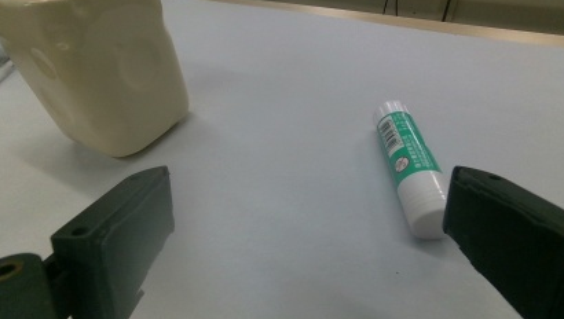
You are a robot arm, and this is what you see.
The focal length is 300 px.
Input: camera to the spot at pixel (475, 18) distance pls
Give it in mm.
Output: From where the picture was taken, the spot at pixel (475, 18) is about 1207 mm away.
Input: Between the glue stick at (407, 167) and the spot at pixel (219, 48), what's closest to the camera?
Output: Comparing the glue stick at (407, 167) with the spot at pixel (219, 48), the nearer to the camera is the glue stick at (407, 167).
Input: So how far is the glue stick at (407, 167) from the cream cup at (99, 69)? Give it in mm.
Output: The cream cup at (99, 69) lies at a distance from the glue stick at (407, 167) of about 182 mm.
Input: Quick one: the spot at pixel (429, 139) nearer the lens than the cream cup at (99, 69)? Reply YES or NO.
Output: NO
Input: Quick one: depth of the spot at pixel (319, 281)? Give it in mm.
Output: The z-distance from the camera to the spot at pixel (319, 281) is 143 mm.
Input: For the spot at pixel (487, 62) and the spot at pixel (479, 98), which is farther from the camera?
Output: As for the spot at pixel (487, 62) and the spot at pixel (479, 98), the farther away is the spot at pixel (487, 62).
